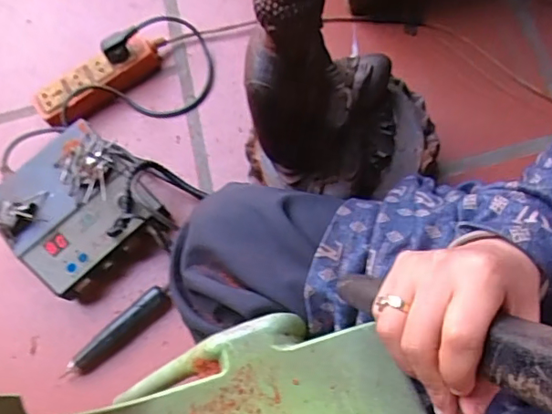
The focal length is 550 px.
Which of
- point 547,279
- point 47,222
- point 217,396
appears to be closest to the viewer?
point 547,279

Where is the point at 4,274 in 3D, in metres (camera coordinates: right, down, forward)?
(-0.373, 0.094, 0.777)

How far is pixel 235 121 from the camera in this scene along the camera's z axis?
0.81 meters

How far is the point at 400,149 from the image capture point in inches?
24.50

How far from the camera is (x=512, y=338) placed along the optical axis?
0.773 feet

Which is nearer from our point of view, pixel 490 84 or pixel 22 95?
pixel 490 84

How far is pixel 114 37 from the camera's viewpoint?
0.81 meters

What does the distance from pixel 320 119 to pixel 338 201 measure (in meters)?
0.09

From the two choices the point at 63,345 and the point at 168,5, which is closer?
the point at 63,345

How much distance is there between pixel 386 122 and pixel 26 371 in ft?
1.82

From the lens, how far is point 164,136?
82.2cm

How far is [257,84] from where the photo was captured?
485 mm

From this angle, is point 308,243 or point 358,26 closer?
point 308,243

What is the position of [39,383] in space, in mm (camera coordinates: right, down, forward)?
(-304, 228, 718)

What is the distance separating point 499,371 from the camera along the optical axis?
0.785 feet

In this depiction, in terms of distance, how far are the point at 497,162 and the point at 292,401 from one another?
46.7cm

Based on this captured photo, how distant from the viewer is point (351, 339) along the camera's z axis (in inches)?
16.51

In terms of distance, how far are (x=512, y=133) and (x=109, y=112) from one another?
1.913ft

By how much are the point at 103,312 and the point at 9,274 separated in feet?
0.48

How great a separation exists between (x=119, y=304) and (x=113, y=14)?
46.4cm

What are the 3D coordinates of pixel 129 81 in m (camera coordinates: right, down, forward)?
(-0.216, -0.185, 0.838)

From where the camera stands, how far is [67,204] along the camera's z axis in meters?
0.71

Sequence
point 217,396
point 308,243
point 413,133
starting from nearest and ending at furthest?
point 217,396 < point 308,243 < point 413,133
